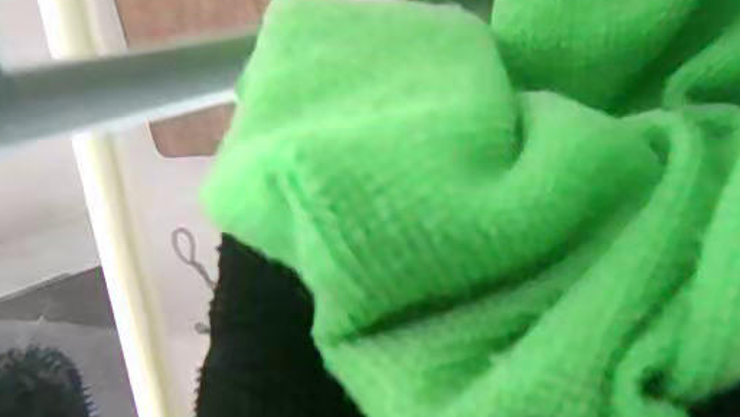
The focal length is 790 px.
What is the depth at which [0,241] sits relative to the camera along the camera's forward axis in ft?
1.527

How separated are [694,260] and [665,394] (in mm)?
13

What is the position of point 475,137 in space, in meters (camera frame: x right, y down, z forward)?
(0.010, -0.007, 0.074)

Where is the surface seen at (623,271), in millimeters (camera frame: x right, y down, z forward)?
(24, 6, 72)

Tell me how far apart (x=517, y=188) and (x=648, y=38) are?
0.022 m

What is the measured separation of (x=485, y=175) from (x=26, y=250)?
452 mm

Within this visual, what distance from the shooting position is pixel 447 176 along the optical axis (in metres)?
0.073

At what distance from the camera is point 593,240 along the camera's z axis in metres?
0.075

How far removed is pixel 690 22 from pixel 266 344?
62 millimetres

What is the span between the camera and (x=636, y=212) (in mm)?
74

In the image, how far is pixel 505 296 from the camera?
0.075 metres

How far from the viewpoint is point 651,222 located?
7.2 cm

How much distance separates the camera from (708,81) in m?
0.077

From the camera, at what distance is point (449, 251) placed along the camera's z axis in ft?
0.238

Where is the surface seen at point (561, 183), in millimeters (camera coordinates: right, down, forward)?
(18, -2, 72)

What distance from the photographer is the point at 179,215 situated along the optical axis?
538mm
